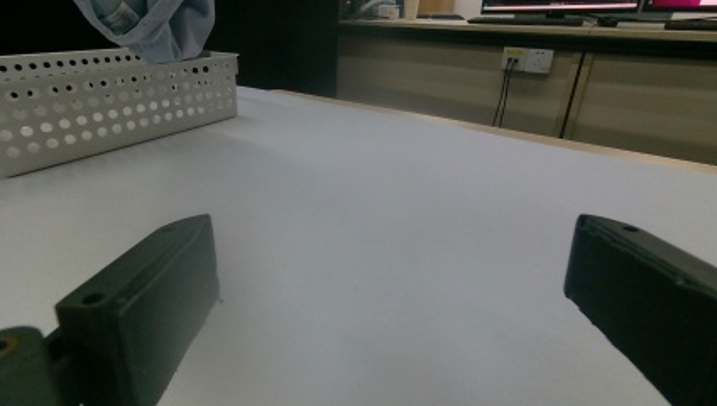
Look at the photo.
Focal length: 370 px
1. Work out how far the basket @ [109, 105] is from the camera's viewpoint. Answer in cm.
Close to 38.4 cm.
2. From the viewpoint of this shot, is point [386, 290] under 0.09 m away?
No.
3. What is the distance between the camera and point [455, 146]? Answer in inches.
About 16.4 in.
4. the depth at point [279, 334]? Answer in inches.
Its depth is about 7.2 in.
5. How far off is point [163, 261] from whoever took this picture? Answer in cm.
It's about 7.0 cm away.
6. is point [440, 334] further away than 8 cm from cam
Yes.
